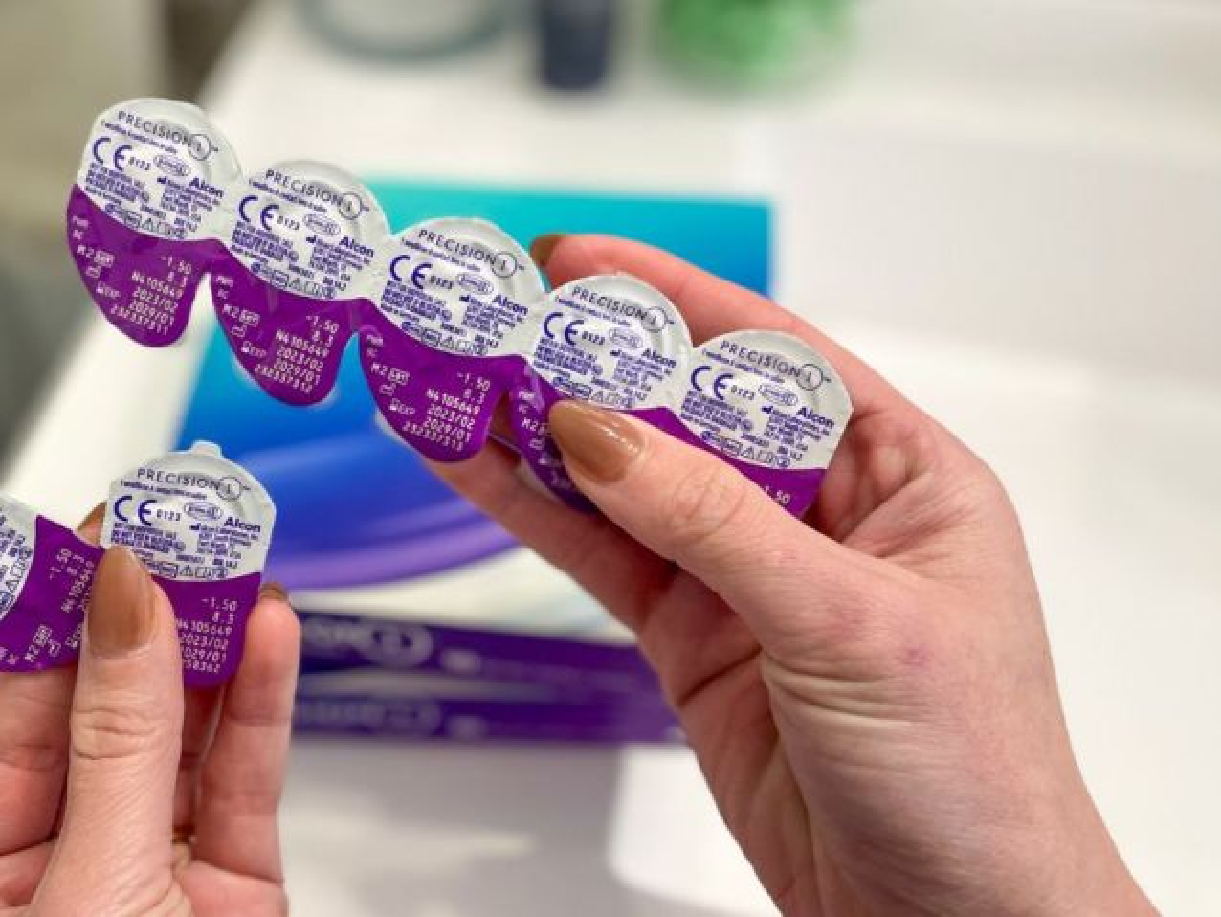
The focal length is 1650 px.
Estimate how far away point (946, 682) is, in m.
0.268
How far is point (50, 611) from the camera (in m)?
0.293
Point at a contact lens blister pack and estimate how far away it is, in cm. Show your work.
Location: (423, 313)
Edge pixels: (73, 198), (837, 445)
Size in the image = √((837 − 73)² + (445 − 198)²) = 803 px
True size ≈ 14.2 cm
Distance from the camera = focal length × true size ÷ size in the image = 1650 × 14.2 ÷ 803 = 29.2 cm
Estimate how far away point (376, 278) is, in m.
0.292
